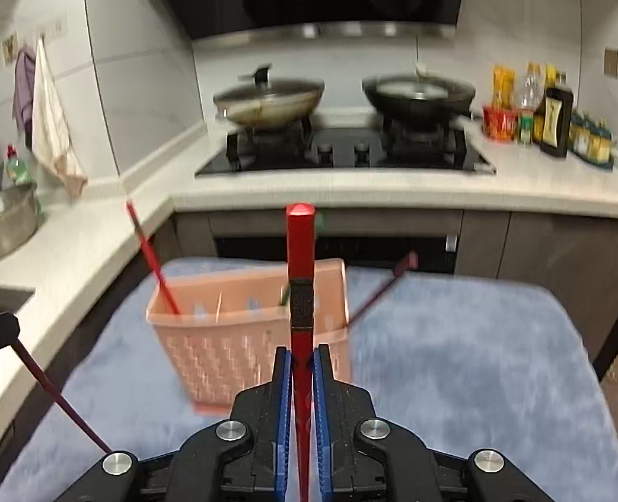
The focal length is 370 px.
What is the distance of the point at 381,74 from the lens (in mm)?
1156

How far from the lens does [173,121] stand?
3.567ft

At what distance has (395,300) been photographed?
519 mm

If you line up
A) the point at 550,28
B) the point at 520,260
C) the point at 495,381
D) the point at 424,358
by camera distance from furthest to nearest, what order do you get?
the point at 550,28, the point at 520,260, the point at 424,358, the point at 495,381

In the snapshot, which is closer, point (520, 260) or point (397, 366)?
point (397, 366)

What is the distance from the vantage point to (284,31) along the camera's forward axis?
1056mm

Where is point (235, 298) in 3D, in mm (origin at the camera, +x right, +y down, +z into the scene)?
(-75, 48, 370)

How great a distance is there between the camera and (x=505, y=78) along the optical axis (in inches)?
41.10

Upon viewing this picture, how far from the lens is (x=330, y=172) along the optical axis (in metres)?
0.853

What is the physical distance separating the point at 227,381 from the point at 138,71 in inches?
35.80

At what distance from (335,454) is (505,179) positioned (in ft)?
2.861

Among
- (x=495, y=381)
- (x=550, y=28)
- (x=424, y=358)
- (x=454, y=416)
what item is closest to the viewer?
(x=454, y=416)

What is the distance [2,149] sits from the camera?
0.803 metres

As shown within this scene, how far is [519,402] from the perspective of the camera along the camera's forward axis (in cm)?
33.5

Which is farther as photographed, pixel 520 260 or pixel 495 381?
pixel 520 260

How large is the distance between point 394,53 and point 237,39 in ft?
1.770

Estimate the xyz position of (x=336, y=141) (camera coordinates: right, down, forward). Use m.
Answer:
(0.083, -0.330, 1.072)

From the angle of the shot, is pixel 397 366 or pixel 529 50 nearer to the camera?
pixel 397 366

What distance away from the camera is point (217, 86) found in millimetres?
1246

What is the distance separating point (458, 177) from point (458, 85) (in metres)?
0.337

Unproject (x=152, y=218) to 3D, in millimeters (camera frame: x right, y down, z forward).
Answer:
(-344, -74, 758)

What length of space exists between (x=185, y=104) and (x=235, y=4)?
15.42 inches

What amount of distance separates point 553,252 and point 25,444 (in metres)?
1.142
